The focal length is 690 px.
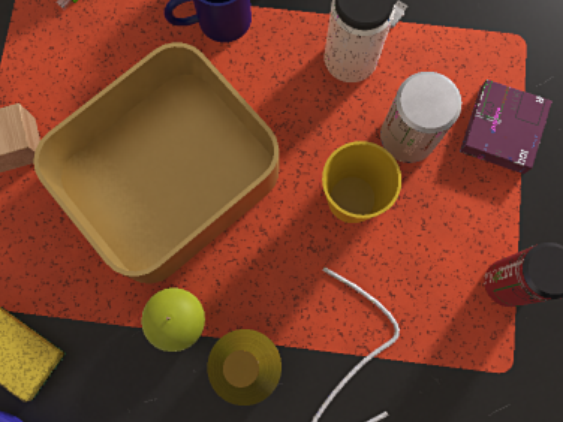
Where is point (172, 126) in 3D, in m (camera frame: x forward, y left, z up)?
(0.812, 0.129, 0.100)

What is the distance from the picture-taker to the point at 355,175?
2.608ft

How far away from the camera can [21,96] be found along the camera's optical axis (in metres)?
0.823

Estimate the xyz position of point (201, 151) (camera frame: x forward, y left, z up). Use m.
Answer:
(0.806, 0.094, 0.070)

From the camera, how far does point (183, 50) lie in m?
0.755

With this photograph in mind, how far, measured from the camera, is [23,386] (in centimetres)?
73.4

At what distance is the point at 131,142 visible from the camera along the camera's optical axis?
2.653 feet

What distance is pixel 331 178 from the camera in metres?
0.761

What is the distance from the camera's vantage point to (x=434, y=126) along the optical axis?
68.8 centimetres

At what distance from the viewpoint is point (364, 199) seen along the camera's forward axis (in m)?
0.794

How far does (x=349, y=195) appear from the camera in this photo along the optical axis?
79.5cm

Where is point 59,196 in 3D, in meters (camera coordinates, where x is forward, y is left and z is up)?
(0.716, 0.232, 0.015)
